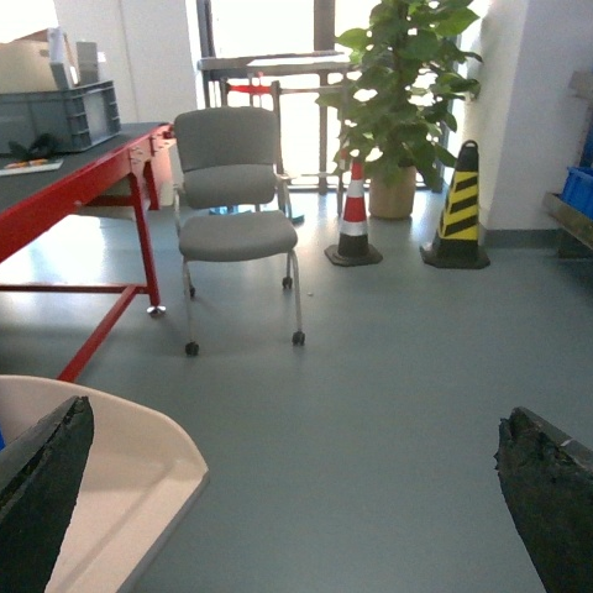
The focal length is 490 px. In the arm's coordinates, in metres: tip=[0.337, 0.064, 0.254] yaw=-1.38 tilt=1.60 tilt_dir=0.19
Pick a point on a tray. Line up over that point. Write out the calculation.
Tray: at (142, 470)
Spot straight below the gripper: below the image
Error right in the image: about -0.082 m
Error up in the image: about 0.119 m
Image right, in the arm's axes = (cos(yaw), sin(yaw)) = (cos(-1.38), sin(-1.38)) = (0.190, -0.982)
Image up, in the arm's axes = (-sin(yaw), cos(yaw)) = (0.982, 0.190)
Move = error right * image right + error up * image up = -0.082 * (0.190, -0.982) + 0.119 * (0.982, 0.190) = (0.101, 0.103) m
Target = tip + move = (0.337, 0.064) + (0.101, 0.103) = (0.438, 0.167) m
Length of the move = sqrt(0.101^2 + 0.103^2) = 0.144 m
Lined up before moving (within 0.02 m)? 0.144 >= 0.02, so no
